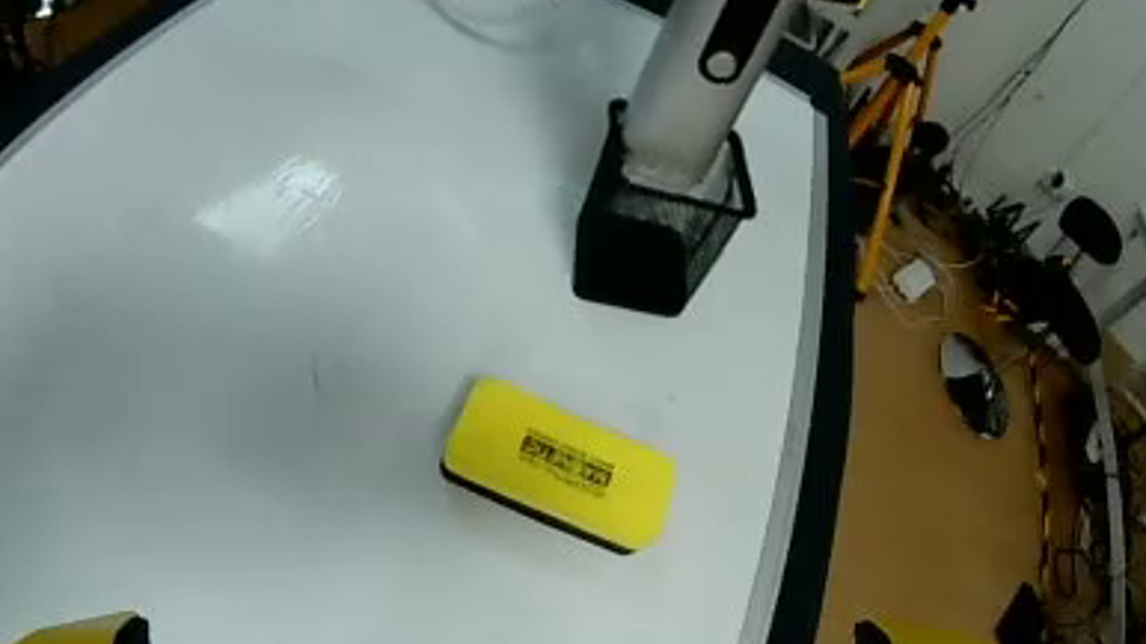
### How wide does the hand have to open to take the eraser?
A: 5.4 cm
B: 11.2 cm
A: 5.4 cm

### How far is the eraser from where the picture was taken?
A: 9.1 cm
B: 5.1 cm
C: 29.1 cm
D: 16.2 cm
C: 29.1 cm

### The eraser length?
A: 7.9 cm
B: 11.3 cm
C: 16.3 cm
B: 11.3 cm

